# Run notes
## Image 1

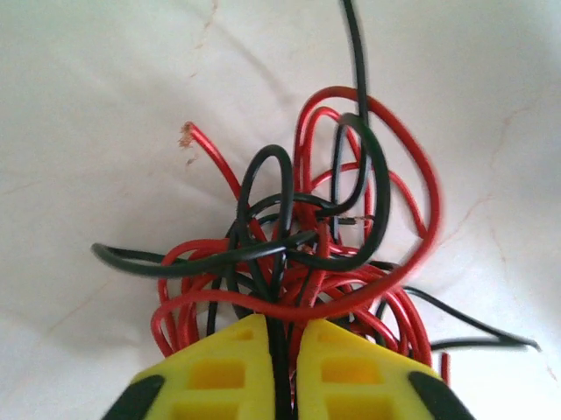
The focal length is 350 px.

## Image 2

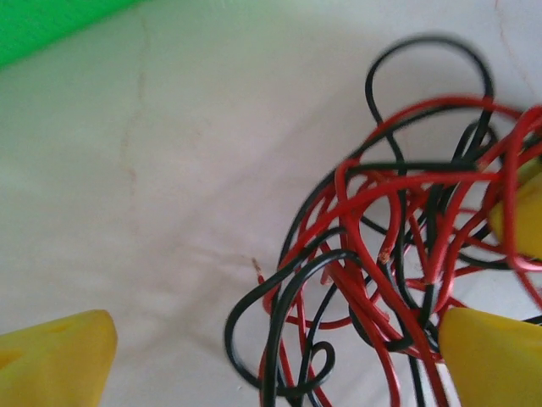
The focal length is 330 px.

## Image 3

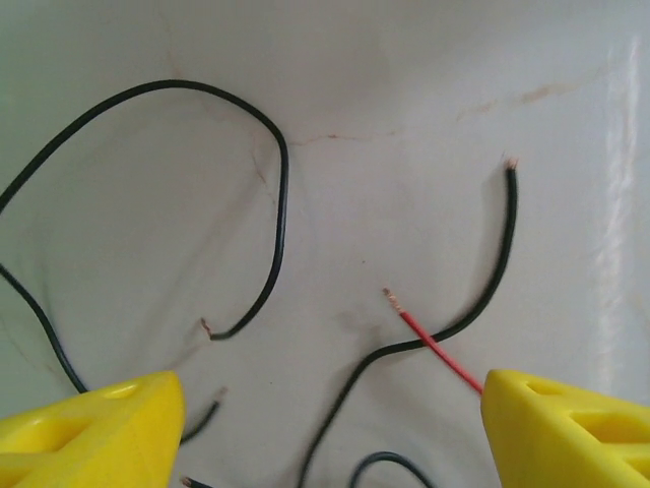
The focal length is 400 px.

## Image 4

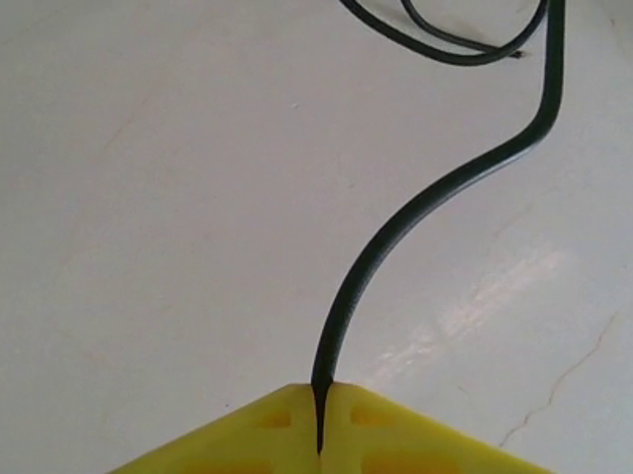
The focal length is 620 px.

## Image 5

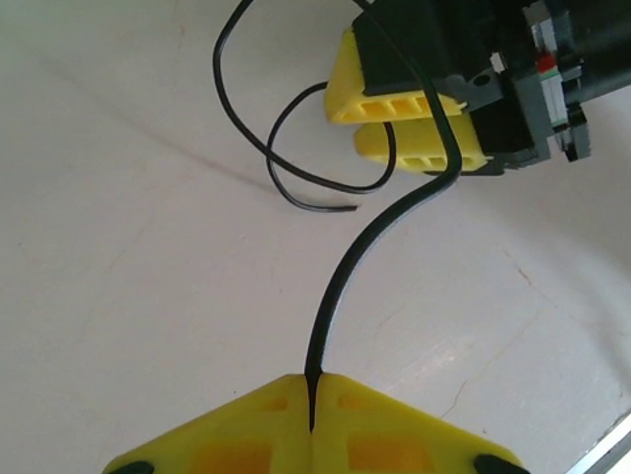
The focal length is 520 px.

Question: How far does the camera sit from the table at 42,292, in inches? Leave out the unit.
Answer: 10.0

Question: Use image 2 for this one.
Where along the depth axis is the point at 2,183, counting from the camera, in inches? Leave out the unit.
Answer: 6.8

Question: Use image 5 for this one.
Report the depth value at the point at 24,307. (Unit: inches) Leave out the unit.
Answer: 9.9

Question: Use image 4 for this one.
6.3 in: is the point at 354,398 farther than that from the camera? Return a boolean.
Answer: False

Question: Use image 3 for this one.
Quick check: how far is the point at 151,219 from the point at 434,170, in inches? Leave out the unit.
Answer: 4.9

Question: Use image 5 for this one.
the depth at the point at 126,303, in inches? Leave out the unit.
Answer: 10.5

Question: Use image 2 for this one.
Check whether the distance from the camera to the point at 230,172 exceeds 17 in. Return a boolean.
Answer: False

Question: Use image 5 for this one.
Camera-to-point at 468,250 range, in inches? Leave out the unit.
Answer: 12.8

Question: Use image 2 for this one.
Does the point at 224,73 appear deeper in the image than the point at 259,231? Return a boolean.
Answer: True

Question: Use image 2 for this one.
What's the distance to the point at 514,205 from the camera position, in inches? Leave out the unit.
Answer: 4.0

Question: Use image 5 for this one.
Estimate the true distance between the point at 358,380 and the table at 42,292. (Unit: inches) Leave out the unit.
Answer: 6.9

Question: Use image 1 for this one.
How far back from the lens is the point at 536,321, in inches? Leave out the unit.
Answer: 7.5

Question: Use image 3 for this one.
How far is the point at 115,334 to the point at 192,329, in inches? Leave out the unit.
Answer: 1.7

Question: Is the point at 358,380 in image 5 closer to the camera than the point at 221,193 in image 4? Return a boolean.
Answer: False

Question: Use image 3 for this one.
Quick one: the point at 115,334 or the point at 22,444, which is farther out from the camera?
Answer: point at 115,334

